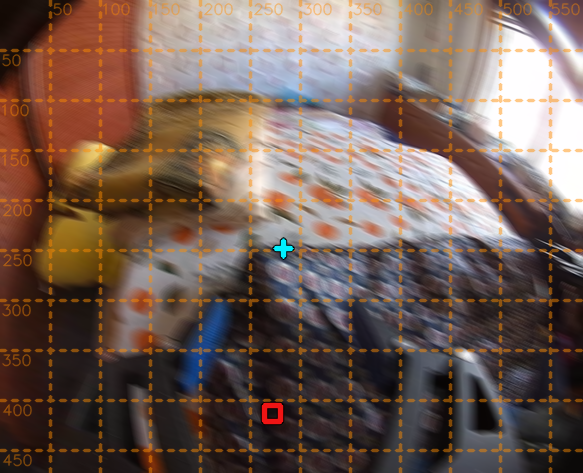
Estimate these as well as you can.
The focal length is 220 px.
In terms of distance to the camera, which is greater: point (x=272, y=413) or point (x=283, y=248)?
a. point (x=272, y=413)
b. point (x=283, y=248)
b

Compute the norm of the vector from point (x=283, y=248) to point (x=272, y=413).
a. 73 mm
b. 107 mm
b

